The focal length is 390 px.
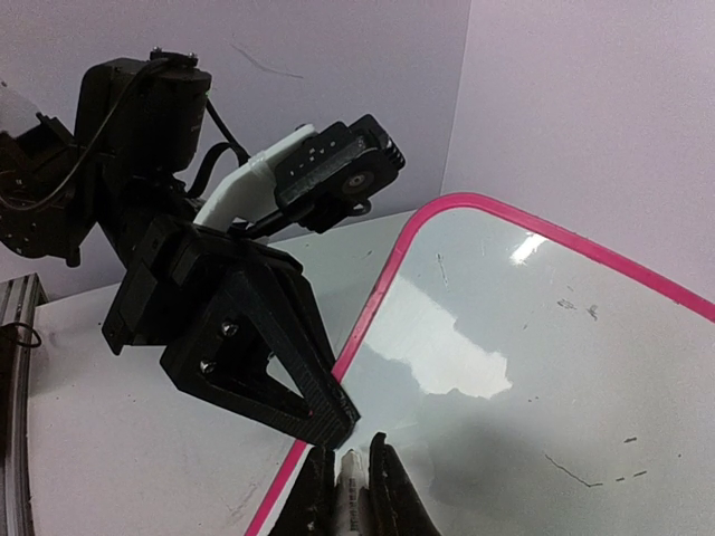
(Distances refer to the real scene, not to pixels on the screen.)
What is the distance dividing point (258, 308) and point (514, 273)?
9.7cm

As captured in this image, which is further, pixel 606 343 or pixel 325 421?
pixel 325 421

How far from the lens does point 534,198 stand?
1.934ft

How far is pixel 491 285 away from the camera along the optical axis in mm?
129

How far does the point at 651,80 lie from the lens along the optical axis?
1.156 feet

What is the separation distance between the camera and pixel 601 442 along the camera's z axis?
102 mm

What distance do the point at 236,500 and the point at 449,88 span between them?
0.72 metres

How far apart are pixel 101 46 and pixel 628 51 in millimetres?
675

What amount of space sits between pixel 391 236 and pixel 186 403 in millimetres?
434

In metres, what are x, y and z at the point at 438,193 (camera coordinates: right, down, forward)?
(0.191, -0.161, 0.800)

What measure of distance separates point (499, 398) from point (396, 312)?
50 mm

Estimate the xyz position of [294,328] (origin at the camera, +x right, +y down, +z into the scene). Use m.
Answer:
(-0.022, 0.024, 0.151)

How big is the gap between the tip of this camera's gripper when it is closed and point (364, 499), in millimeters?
18

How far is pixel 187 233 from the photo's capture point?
14.3 centimetres

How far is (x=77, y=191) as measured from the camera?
0.18m

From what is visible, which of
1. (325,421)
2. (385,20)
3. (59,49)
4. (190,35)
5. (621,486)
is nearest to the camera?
(621,486)

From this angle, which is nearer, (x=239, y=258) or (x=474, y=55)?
(x=239, y=258)

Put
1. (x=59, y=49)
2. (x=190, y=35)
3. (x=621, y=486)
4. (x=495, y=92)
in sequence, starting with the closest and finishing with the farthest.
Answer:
(x=621, y=486) → (x=59, y=49) → (x=190, y=35) → (x=495, y=92)

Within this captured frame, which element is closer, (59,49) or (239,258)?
(239,258)

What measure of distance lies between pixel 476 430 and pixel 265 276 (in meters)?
0.10

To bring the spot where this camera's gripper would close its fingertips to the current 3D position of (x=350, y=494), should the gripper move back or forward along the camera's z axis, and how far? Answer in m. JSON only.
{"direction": "back", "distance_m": 0.017}

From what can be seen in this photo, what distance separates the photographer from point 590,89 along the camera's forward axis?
0.44m

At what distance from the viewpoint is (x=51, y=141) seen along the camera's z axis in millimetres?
183

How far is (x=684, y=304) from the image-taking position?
9.5 cm

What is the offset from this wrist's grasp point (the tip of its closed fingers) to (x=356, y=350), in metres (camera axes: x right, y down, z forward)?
(0.001, -0.019, 0.056)

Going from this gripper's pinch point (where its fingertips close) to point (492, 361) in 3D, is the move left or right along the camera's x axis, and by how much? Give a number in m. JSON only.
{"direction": "right", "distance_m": 0.047}

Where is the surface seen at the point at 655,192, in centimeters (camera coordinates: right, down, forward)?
(41.0, -10.2, 39.8)
